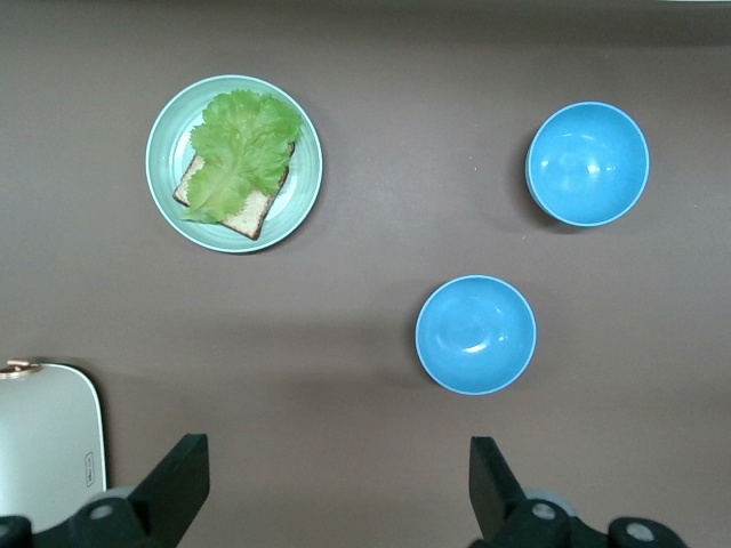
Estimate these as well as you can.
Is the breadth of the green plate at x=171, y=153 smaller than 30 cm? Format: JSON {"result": true}
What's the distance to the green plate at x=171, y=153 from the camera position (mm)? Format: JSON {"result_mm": 514}
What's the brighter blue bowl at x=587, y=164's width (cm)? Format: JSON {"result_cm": 12.9}
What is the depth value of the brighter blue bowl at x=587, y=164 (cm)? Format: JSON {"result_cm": 51.7}
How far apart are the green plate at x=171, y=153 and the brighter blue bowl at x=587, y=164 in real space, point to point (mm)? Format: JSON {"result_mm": 487}
